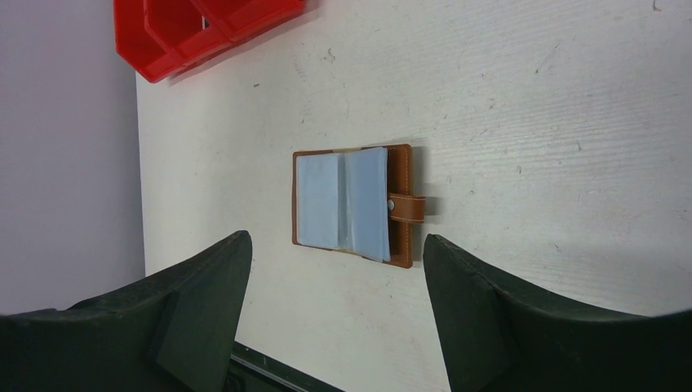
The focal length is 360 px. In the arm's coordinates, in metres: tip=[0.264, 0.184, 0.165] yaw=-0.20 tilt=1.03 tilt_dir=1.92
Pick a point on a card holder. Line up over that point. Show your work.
Card holder: at (339, 180)
Where the gripper would land: (477, 210)
Offset right in the image ≈ -0.130 m
Offset up in the image ≈ 0.024 m
Image right, in the arm's axes = (cos(yaw), sin(yaw)) = (cos(-0.20), sin(-0.20)) = (0.980, -0.199)
Image up, in the arm's axes = (-sin(yaw), cos(yaw)) = (0.199, 0.980)
Move = offset right × image right + offset up × image up = -0.130 × (0.980, -0.199) + 0.024 × (0.199, 0.980) = (-0.123, 0.049) m
Goal = tip + move = (0.264, 0.184) + (-0.123, 0.049) = (0.141, 0.233) m
Length of the move = √((-0.123)² + 0.049²) = 0.132 m
Lined up before the move (within 0.02 m)? 0.132 ≥ 0.02, so no
